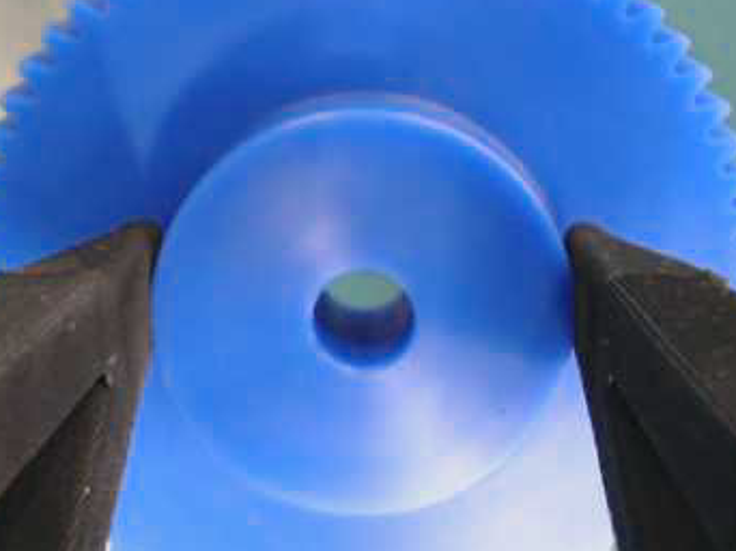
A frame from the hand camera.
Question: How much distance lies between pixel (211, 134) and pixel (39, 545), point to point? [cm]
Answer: about 6.2 centimeters

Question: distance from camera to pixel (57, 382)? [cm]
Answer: about 11.8 centimeters

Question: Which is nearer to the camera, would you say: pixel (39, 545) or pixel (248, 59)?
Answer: pixel (39, 545)

